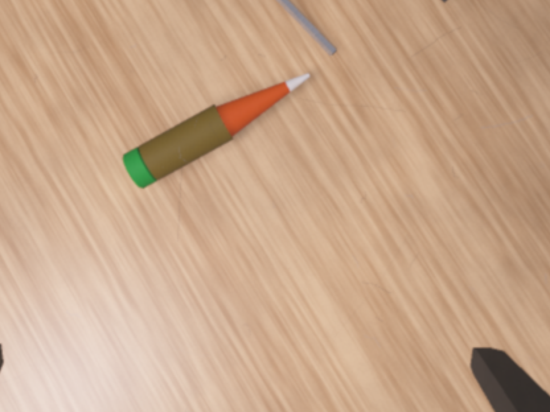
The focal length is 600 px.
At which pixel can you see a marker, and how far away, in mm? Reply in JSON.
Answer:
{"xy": [200, 134], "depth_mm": 252}

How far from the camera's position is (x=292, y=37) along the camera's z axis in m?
0.268

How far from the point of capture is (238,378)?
0.267 metres

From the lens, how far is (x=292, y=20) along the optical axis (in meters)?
0.268

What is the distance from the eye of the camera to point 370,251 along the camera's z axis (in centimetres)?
26.5

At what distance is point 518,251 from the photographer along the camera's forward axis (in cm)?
26.2

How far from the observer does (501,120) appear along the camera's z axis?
0.263 m

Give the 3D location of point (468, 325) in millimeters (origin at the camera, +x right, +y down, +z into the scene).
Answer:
(82, 50, 262)

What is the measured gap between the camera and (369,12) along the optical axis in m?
0.267

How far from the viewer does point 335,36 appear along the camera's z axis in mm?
267
